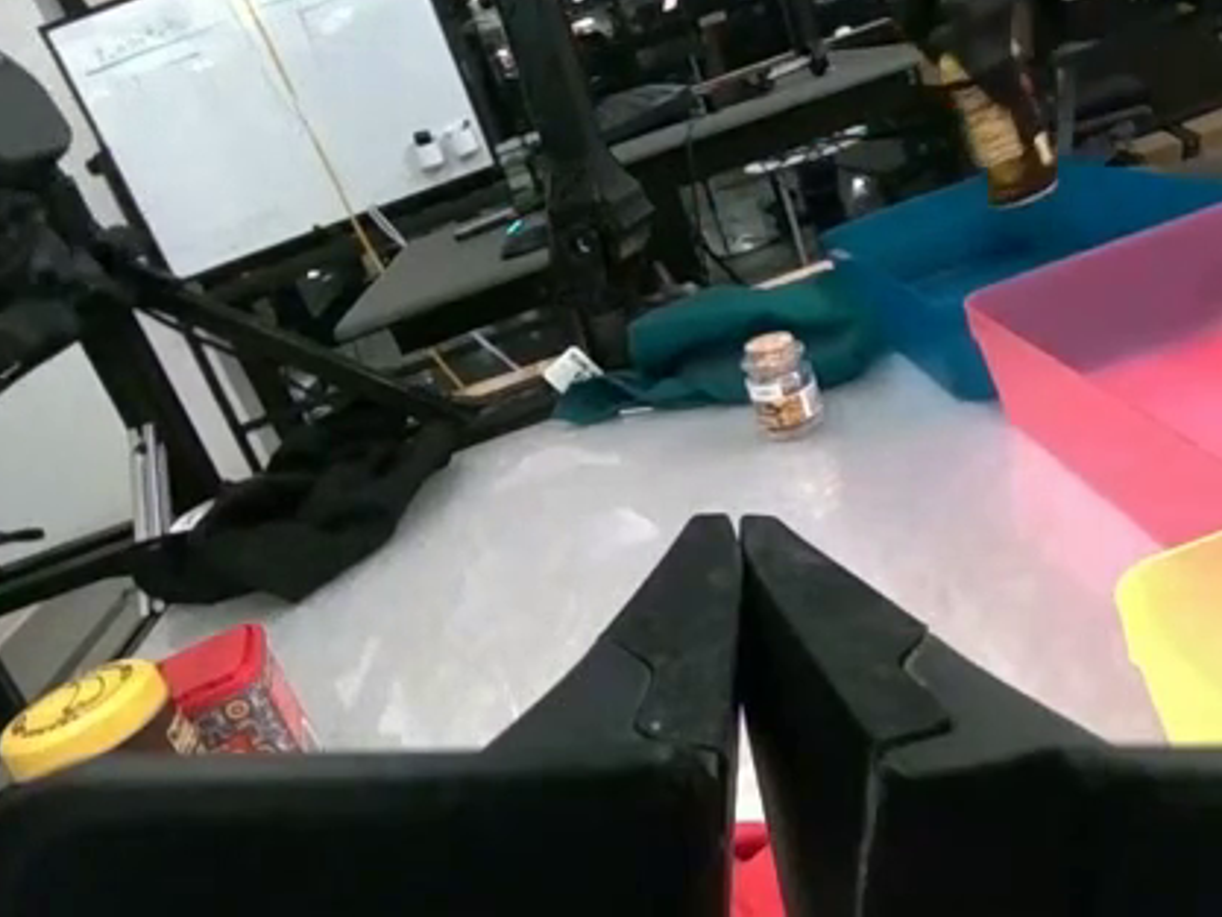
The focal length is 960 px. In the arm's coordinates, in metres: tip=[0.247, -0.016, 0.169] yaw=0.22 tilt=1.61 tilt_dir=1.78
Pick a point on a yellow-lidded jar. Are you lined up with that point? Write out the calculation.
Yellow-lidded jar: at (104, 713)
Spot straight below the gripper: below the picture
Gap right in the picture ≈ -0.221 m
Gap up in the picture ≈ 0.155 m
Picture right, in the arm's axes = (cos(yaw), sin(yaw)) = (cos(0.22), sin(0.22)) = (0.976, 0.218)
Picture up, in the arm's axes = (-sin(yaw), cos(yaw)) = (-0.218, 0.976)
Move = gap right × picture right + gap up × picture up = -0.221 × (0.976, 0.218) + 0.155 × (-0.218, 0.976) = (-0.249, 0.103) m
Target = tip + move = (0.247, -0.016) + (-0.249, 0.103) = (-0.002, 0.087) m
Distance to move = √((-0.249)² + 0.103²) = 0.269 m
Lined up (within 0.02 m)? 0.269 ≥ 0.02, so no
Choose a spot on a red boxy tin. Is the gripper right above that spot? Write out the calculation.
Red boxy tin: at (235, 698)
Spot straight below the gripper: below the picture
Gap right in the picture ≈ -0.213 m
Gap up in the picture ≈ 0.203 m
Picture right, in the arm's axes = (cos(yaw), sin(yaw)) = (cos(0.22), sin(0.22)) = (0.976, 0.218)
Picture up, in the arm's axes = (-sin(yaw), cos(yaw)) = (-0.218, 0.976)
Move = gap right × picture right + gap up × picture up = -0.213 × (0.976, 0.218) + 0.203 × (-0.218, 0.976) = (-0.252, 0.152) m
Target = tip + move = (0.247, -0.016) + (-0.252, 0.152) = (-0.005, 0.136) m
Distance to move = √((-0.252)² + 0.152²) = 0.294 m
Lined up (within 0.02 m)? 0.294 ≥ 0.02, so no
